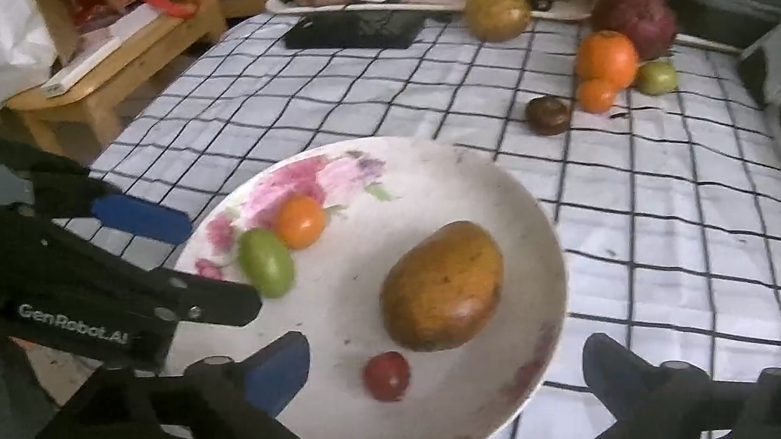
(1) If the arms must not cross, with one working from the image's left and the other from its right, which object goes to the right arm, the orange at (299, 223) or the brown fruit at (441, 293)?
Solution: the brown fruit
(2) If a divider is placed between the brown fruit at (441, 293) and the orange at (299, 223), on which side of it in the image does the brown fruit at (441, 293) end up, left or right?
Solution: right
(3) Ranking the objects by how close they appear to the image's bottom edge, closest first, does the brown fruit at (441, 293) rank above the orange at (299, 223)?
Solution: yes
